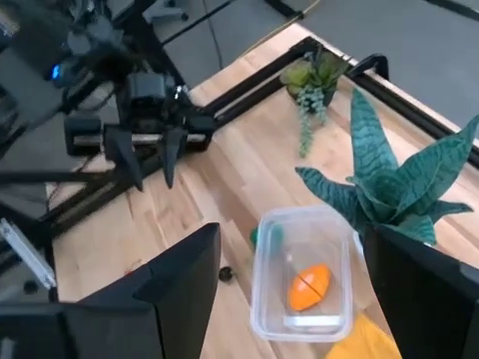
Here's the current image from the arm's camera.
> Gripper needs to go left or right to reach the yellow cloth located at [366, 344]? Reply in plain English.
Looks like right.
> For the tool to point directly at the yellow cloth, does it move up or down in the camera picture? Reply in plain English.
Head down to aim at the yellow cloth.
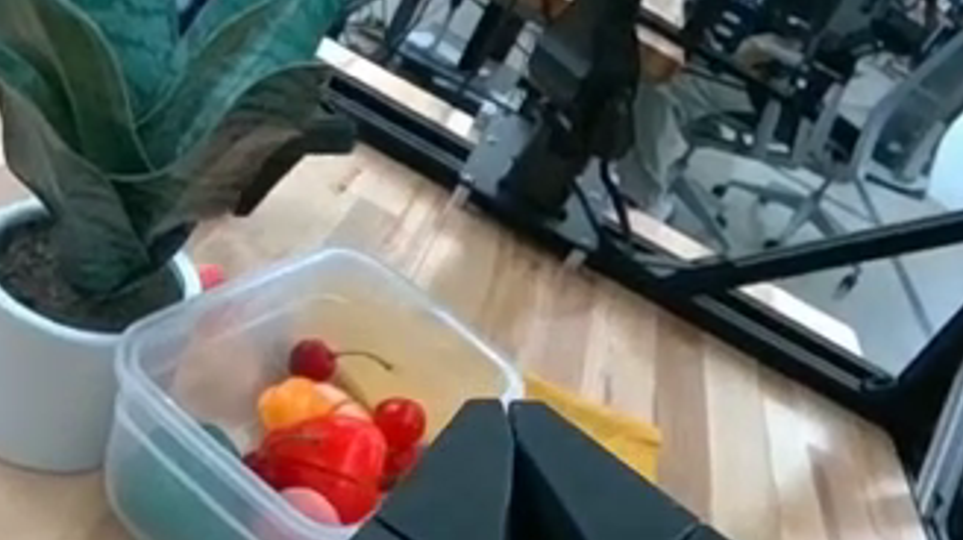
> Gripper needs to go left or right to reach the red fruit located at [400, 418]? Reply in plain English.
Looks like left.
